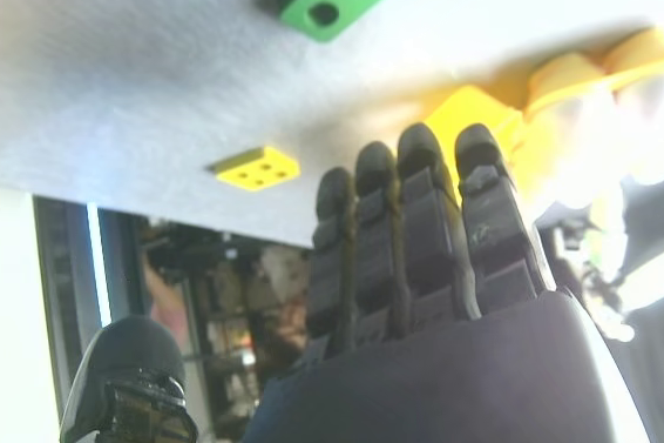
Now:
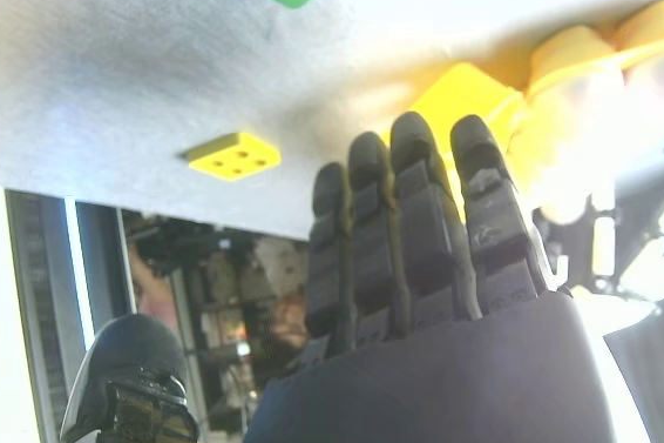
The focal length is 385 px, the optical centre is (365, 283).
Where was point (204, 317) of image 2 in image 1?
[210, 326]
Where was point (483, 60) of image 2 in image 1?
[486, 83]
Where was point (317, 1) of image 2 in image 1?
[343, 37]
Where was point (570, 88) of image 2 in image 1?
[565, 108]
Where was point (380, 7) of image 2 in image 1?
[396, 39]
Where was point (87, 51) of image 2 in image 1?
[140, 76]
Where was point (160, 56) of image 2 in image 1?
[202, 81]
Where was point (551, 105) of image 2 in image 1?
[548, 122]
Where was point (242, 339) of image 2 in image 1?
[247, 348]
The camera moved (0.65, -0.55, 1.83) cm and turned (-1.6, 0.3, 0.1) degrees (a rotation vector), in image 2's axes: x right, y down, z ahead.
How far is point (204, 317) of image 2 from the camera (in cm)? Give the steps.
Same point in image 1: (210, 326)
Lens distortion: small
Corrected for the turn = (210, 326) rotated by (1.6, -0.3, -0.1) degrees = (208, 315)
Parallax in x = 208 - 204 = 4 px, too small to triangulate
Estimated depth ≈ 133.6 cm
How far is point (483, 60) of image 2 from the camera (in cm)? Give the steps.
Same point in image 1: (486, 83)
Lens distortion: small
Corrected for the turn = (486, 83) rotated by (1.6, -0.3, -0.1) degrees = (485, 69)
Parallax in y = 69 - 60 = 9 px, too small to triangulate
Estimated depth ≈ 19.2 cm
